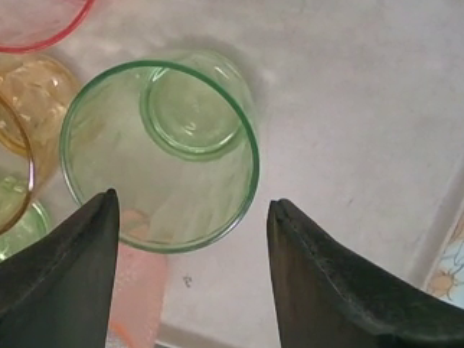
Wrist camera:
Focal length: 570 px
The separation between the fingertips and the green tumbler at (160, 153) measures 18.0 cm.
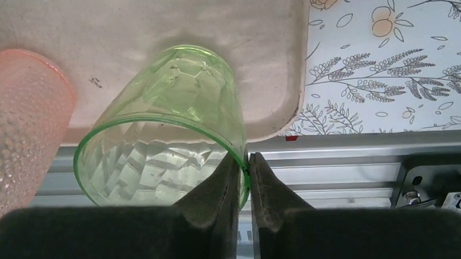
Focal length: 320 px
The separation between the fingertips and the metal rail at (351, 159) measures 11.9 cm.
